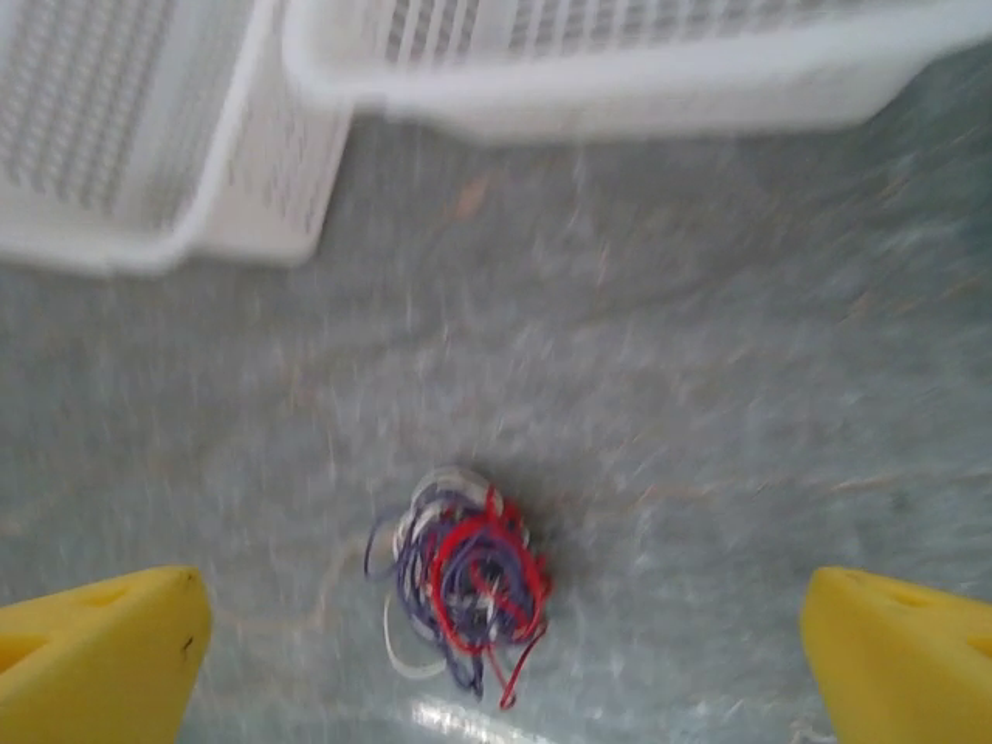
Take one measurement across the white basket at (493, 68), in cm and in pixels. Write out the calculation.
Actual size ≈ 23.0 cm
Edge pixels: (289, 70), (919, 70)
Apparent size = 919 - 289 = 630 px
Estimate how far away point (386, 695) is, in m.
0.292
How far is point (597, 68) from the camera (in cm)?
18.5
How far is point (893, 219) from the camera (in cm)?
23.7
